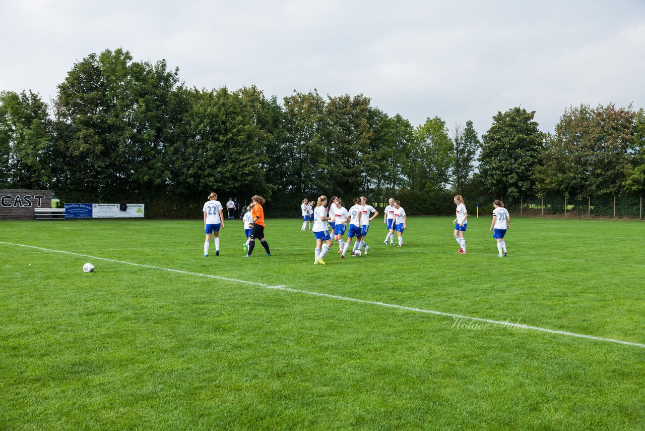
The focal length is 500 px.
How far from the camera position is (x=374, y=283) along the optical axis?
996 cm

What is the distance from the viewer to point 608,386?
4.54 metres

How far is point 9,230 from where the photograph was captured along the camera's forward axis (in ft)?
80.0

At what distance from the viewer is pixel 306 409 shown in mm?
4043

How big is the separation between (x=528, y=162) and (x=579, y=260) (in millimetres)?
46606

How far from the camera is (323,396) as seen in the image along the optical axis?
14.1ft

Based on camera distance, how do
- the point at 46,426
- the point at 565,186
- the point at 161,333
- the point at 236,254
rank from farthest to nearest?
the point at 565,186 > the point at 236,254 > the point at 161,333 > the point at 46,426

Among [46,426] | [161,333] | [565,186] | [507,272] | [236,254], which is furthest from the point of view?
[565,186]

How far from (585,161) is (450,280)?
49.2m

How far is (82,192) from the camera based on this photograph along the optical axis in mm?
42188

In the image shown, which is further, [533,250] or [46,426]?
[533,250]

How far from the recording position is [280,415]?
394 cm

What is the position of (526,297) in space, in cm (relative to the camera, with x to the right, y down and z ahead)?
(353, 141, 866)

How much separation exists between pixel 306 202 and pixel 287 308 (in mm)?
21787

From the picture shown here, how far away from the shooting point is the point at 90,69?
135 feet

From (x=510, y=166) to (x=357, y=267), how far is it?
50292mm

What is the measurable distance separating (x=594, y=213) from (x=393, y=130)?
30790 millimetres

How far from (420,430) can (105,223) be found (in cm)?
3284

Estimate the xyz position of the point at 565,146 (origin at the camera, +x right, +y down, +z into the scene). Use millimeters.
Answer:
(26314, -7499, 54219)

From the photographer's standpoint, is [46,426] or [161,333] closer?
[46,426]

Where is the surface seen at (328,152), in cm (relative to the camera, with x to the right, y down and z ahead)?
(63, -685, 5428)

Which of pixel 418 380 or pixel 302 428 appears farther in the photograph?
pixel 418 380

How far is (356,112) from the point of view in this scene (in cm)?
5500
